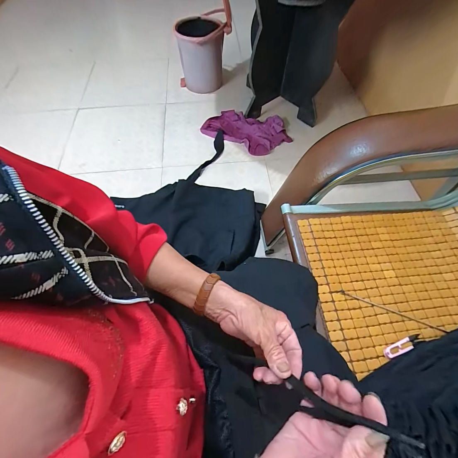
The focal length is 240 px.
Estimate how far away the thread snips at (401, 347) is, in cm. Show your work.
Opposite edges: (384, 355), (419, 337)
Real span ≈ 8.1 cm
Span in pixels = √((419 - 384)² + (355 - 337)²) = 39 px
Distance from the camera = focal length · real span / span in pixels = 240 · 8.1 / 39 = 49.8 cm
